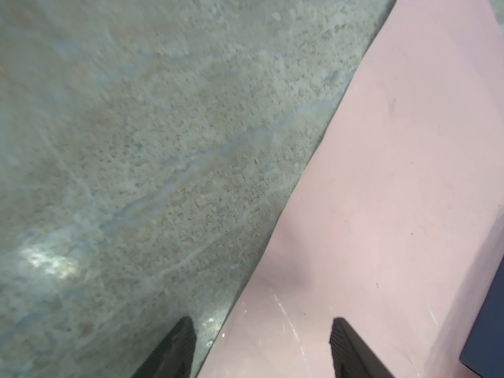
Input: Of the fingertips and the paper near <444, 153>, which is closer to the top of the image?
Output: the paper near <444, 153>
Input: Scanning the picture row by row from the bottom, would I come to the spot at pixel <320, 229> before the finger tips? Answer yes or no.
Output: no
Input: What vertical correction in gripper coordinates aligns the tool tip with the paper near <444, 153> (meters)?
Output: up: 0.044 meters
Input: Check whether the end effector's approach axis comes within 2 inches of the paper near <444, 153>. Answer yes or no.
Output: no
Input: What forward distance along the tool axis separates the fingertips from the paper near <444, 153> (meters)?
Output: 0.079 meters
